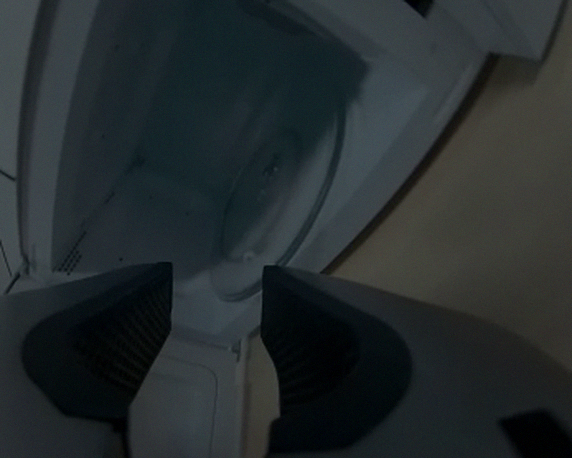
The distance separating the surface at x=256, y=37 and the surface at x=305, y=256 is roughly 11.5 inches.
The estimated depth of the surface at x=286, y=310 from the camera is 3.6 inches.
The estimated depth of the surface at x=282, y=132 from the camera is 12.9 inches.
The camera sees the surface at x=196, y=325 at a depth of 10.2 inches.
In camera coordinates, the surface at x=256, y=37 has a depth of 10.7 inches.
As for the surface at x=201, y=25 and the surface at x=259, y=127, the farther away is the surface at x=259, y=127.
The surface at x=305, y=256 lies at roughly 8.0 inches from the camera.
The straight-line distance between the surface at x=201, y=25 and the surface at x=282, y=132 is 7.6 inches.
